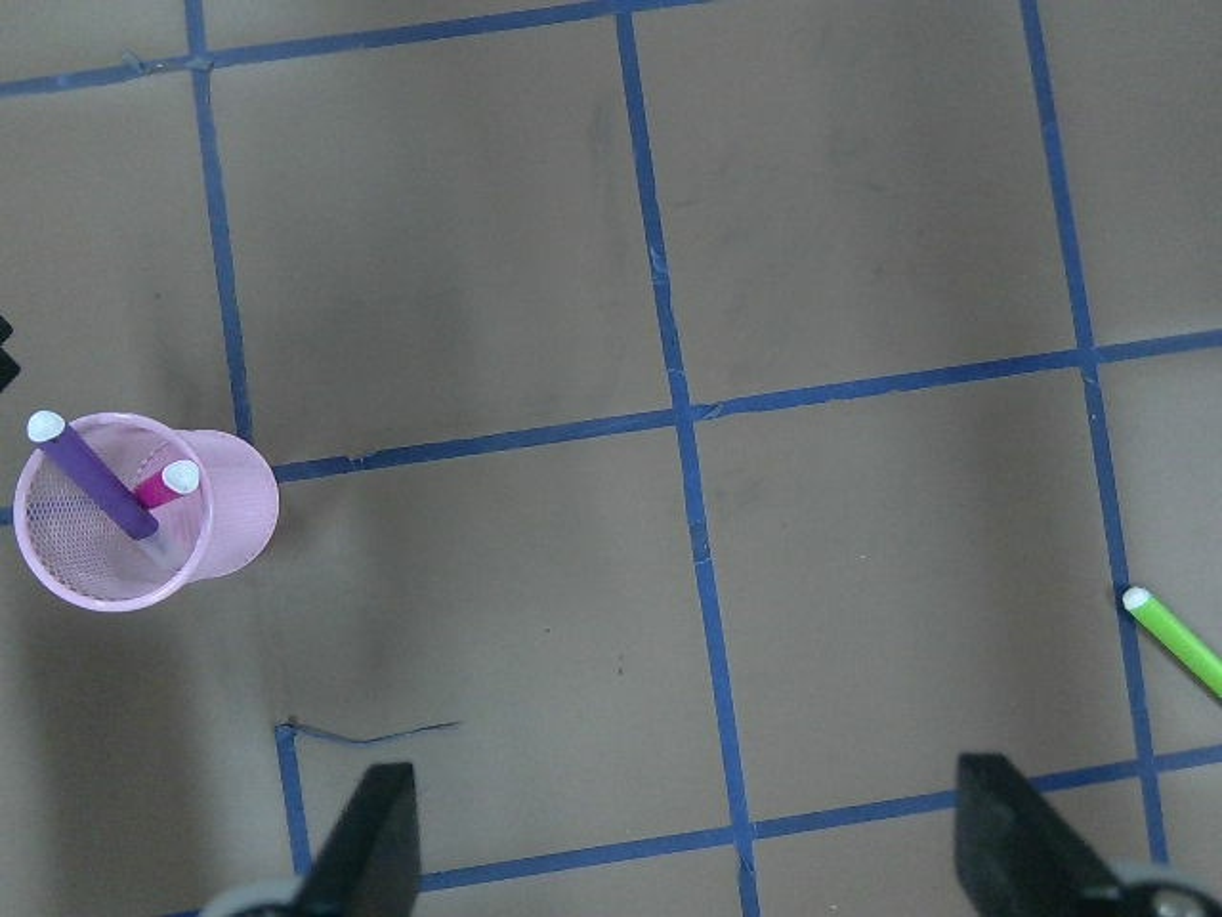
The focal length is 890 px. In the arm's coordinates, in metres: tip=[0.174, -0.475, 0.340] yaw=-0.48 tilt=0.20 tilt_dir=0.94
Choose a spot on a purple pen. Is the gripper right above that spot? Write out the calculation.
Purple pen: pixel (94, 478)
Spot straight below the gripper: (622, 612)
Offset right in the picture ≈ -0.232 m
Offset up in the picture ≈ 0.073 m
Picture right, in the arm's axes = (cos(yaw), sin(yaw)) = (cos(-0.48), sin(-0.48)) = (0.887, -0.462)
Picture up, in the arm's axes = (-sin(yaw), cos(yaw)) = (0.462, 0.887)
Move = offset right × picture right + offset up × picture up = -0.232 × (0.887, -0.462) + 0.073 × (0.462, 0.887) = (-0.172, 0.172) m
Target = tip + move = (0.174, -0.475) + (-0.172, 0.172) = (0.002, -0.303) m
Length of the move = √((-0.172)² + 0.172²) = 0.243 m
Lined up (within 0.02 m)? 0.243 ≥ 0.02, so no
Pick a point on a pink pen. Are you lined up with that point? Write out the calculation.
Pink pen: pixel (163, 486)
Spot straight below the gripper: (622, 612)
Offset right in the picture ≈ -0.209 m
Offset up in the picture ≈ 0.070 m
Picture right, in the arm's axes = (cos(yaw), sin(yaw)) = (cos(-0.48), sin(-0.48)) = (0.887, -0.462)
Picture up, in the arm's axes = (-sin(yaw), cos(yaw)) = (0.462, 0.887)
Move = offset right × picture right + offset up × picture up = -0.209 × (0.887, -0.462) + 0.070 × (0.462, 0.887) = (-0.153, 0.159) m
Target = tip + move = (0.174, -0.475) + (-0.153, 0.159) = (0.021, -0.316) m
Length of the move = √((-0.153)² + 0.159²) = 0.221 m
Lined up (within 0.02 m)? 0.221 ≥ 0.02, so no
